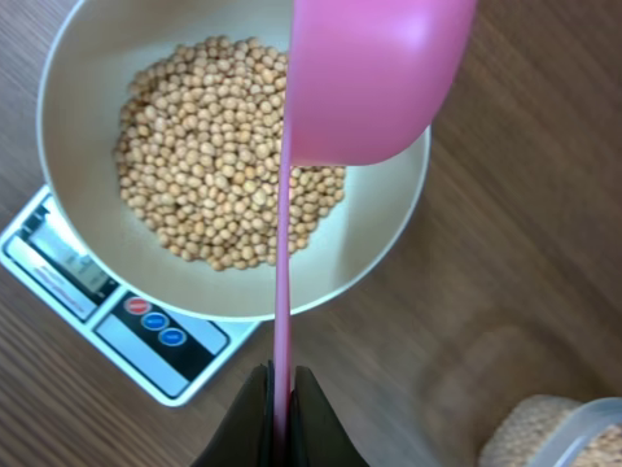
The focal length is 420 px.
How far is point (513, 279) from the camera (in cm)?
30.0
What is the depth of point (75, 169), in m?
0.188
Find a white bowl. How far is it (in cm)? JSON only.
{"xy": [121, 34], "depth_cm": 19.7}
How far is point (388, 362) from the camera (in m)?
0.289
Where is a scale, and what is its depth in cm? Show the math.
Location: (170, 348)
Opposite edges: (20, 211), (216, 369)
Size in pixels = sqrt((216 - 20)^2 + (369 - 211)^2) = 252 px
Real size: about 15.2 cm
Depth = focal length * real size / size in pixels = 420 * 15.2 / 252 = 25.3 cm
